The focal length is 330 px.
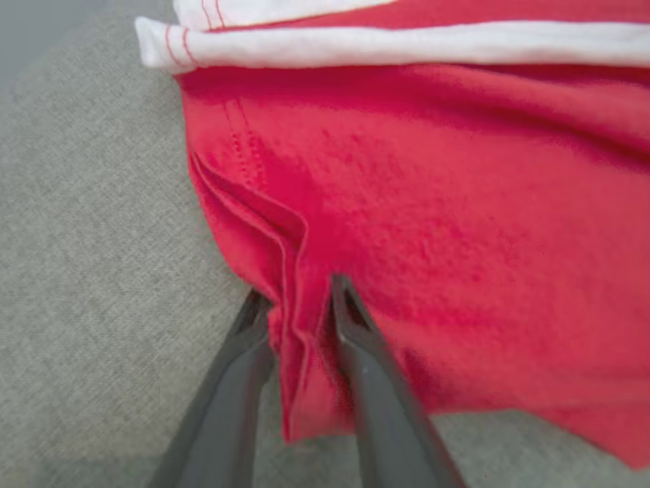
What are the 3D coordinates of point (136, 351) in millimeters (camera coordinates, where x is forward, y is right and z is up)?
(110, -63, -36)

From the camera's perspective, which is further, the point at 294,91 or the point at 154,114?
the point at 154,114

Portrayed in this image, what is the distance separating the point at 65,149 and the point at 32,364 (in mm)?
86

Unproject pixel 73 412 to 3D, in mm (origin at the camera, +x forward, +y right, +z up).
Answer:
(104, -81, -55)

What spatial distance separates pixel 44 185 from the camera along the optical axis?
0.133m

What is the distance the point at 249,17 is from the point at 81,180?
0.307 ft

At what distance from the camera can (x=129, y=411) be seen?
104 millimetres

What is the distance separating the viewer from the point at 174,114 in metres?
0.139

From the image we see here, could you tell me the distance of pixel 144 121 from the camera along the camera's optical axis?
0.139 metres

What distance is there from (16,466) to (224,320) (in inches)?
3.18

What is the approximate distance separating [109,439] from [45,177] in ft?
0.351

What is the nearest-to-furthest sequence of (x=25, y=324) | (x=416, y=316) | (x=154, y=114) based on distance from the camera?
1. (x=416, y=316)
2. (x=25, y=324)
3. (x=154, y=114)

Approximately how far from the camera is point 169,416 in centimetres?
10.3

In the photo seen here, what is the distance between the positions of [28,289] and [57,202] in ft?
0.118

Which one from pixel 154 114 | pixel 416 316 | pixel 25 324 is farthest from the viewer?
pixel 154 114

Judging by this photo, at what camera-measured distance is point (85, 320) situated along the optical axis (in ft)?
0.374

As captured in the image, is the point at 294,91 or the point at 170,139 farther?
the point at 170,139

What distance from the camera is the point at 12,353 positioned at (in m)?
0.111

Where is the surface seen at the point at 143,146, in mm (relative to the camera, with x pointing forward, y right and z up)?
(136, -76, 40)

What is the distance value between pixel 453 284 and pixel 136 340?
10.2 cm

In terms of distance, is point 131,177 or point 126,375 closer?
point 126,375

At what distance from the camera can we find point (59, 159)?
5.31 inches

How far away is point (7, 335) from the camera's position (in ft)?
0.373
